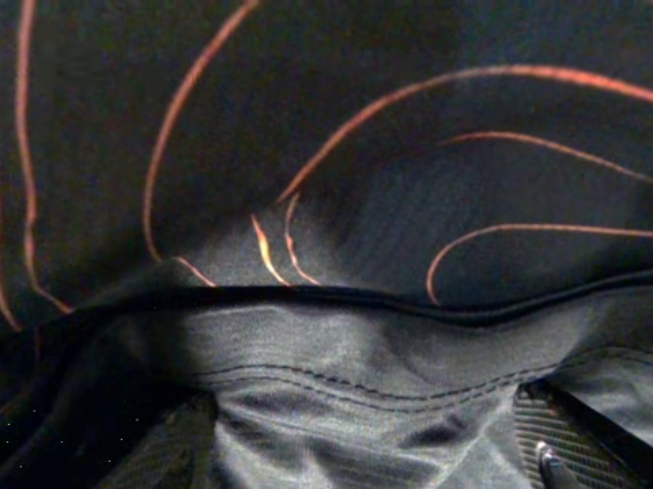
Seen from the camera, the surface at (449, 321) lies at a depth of 0.077 metres.
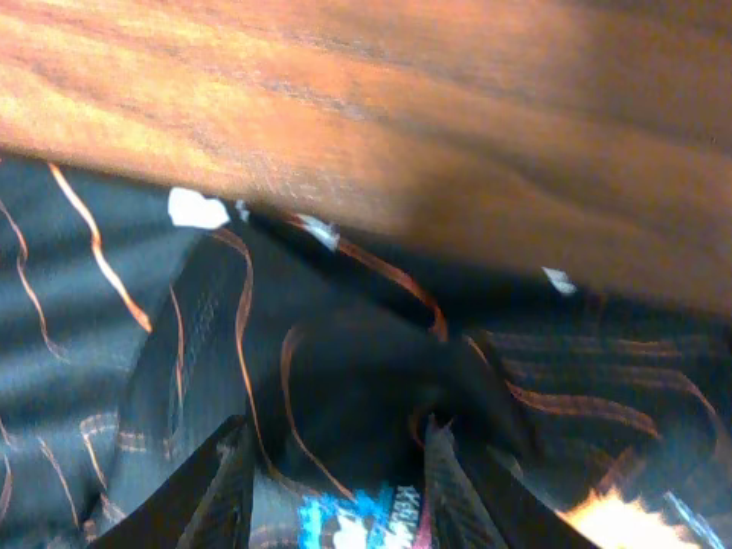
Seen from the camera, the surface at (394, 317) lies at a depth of 0.119 metres.
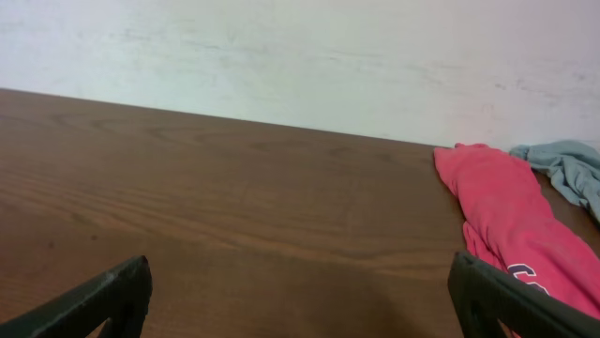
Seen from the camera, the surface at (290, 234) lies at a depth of 0.352 metres.
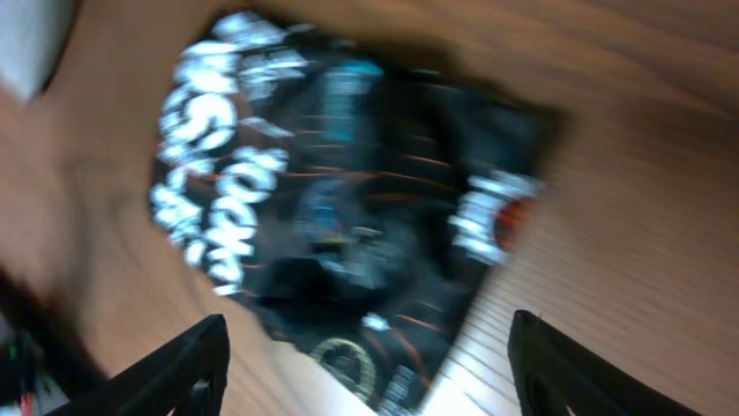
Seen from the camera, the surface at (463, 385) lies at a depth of 0.201 metres.
